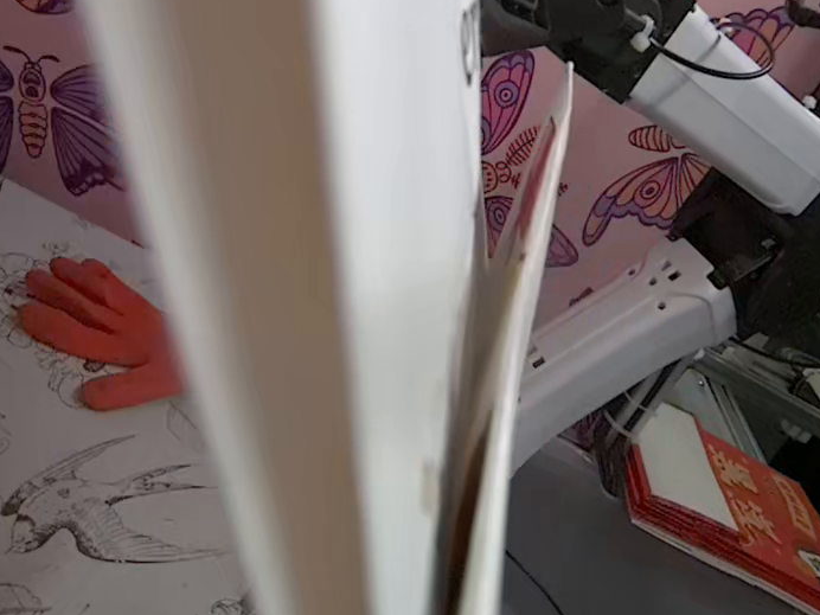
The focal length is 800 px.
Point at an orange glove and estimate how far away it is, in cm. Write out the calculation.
Position in the image: (84, 316)
Edges: (48, 268), (154, 398)
Apparent span = √((154 - 48)² + (398 - 268)²) = 168 px
True span ≈ 13.7 cm
Distance from the camera = focal length · true span / apparent span = 800 · 13.7 / 168 = 65.2 cm
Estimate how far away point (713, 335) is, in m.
0.508
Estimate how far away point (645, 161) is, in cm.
76.3
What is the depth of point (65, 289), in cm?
63.7
